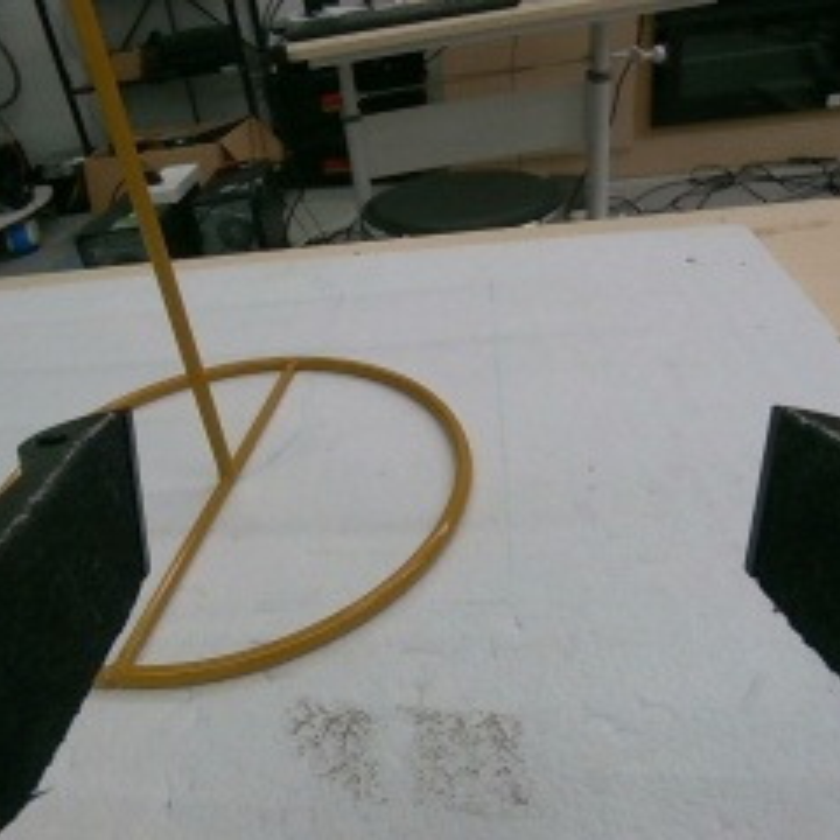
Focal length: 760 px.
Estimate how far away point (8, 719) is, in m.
0.07
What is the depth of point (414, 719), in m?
0.17
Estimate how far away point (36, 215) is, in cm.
305.8
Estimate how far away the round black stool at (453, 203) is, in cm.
123.7
